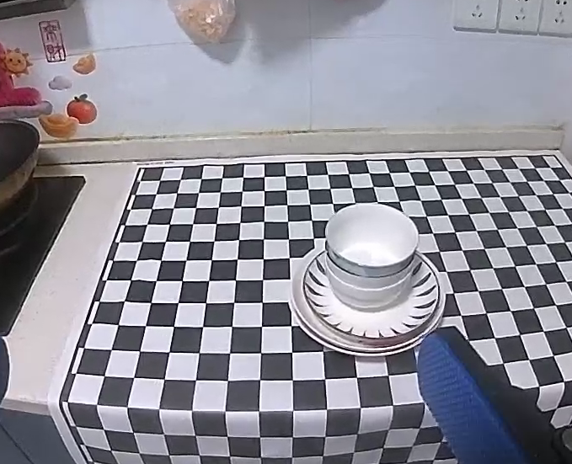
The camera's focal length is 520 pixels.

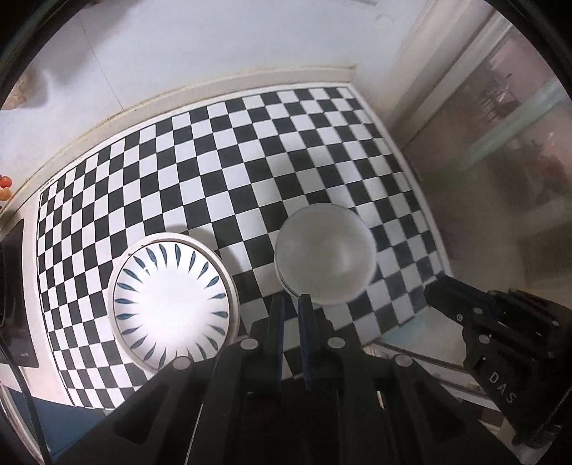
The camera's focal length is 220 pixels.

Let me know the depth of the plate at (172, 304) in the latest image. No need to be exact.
27cm
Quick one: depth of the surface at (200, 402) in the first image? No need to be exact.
61cm
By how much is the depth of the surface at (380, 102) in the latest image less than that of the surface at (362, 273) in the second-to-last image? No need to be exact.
17cm
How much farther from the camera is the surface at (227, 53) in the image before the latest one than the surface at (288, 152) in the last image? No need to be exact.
55cm
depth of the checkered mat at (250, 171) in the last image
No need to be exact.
35cm
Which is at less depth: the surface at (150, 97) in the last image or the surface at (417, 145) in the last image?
the surface at (150, 97) in the last image
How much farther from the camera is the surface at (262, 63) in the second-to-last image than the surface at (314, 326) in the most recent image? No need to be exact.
84cm
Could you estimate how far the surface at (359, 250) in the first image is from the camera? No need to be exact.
67cm
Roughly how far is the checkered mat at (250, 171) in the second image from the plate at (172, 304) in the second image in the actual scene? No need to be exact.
24cm
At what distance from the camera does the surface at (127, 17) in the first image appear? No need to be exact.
86cm
